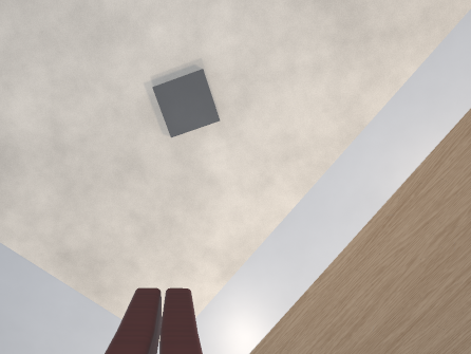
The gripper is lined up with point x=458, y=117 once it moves 24.1 cm to the right and 2.3 cm up.
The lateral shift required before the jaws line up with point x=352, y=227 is 15.9 cm to the right.
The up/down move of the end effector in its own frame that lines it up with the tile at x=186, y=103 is 3.6 cm up.
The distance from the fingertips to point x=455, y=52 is 34.1 cm.
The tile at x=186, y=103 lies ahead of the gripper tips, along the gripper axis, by 23.7 cm.
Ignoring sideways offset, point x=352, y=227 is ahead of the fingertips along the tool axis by 23.9 cm.
